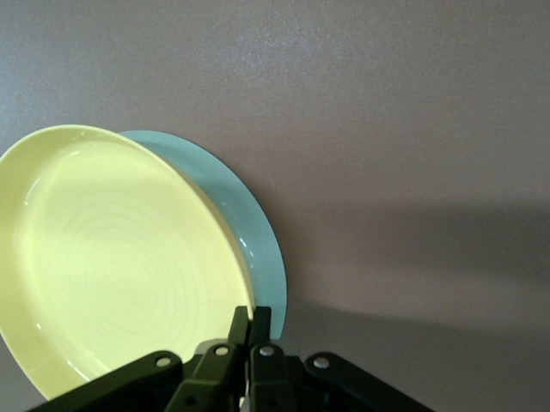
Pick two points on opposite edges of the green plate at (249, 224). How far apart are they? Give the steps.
Real span ≈ 11.6 cm
Edges: (164, 133), (287, 300)
Span in the image = √((287 - 164)² + (300 - 133)²) = 207 px
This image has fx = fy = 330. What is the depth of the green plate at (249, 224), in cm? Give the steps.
Depth = focal length · real span / span in the image = 330 · 11.6 / 207 = 18.5 cm
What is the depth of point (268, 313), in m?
0.15
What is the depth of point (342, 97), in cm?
15.6
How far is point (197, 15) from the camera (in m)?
0.17
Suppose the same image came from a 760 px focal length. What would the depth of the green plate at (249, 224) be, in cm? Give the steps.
Depth = focal length · real span / span in the image = 760 · 11.6 / 207 = 42.6 cm
